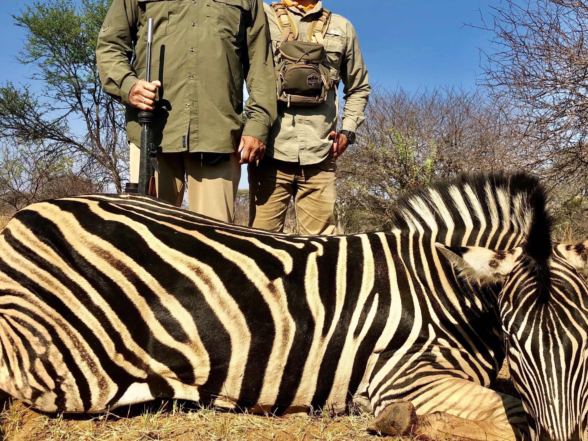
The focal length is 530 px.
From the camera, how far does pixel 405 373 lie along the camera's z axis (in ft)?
9.01

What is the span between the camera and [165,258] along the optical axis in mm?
2799

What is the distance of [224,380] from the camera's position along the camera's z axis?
2.76 metres

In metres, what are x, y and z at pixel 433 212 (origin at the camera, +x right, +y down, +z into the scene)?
(0.88, -0.05, 3.31)

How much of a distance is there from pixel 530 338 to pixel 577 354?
184mm

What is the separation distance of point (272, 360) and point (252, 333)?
0.18 m

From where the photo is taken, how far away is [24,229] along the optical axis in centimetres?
285

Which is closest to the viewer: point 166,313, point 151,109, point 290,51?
point 166,313

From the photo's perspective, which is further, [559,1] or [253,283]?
[559,1]

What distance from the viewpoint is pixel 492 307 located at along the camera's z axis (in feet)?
9.18

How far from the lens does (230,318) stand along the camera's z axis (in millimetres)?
2759

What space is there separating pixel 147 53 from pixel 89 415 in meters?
2.62

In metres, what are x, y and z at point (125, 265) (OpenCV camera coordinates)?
(-0.86, 0.23, 2.76)

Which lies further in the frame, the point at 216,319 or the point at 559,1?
the point at 559,1

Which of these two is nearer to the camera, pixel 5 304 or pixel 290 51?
pixel 5 304

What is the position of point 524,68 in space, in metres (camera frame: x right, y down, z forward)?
(2.87, -1.90, 6.46)

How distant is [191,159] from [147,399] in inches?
78.5

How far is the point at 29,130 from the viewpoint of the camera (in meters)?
17.3

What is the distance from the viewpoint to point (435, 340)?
2.82m

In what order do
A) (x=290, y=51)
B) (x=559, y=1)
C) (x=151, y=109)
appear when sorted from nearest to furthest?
(x=151, y=109) < (x=290, y=51) < (x=559, y=1)

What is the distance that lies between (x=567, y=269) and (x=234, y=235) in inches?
67.1

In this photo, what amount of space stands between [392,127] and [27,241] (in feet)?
40.0

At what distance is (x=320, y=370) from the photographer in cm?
282
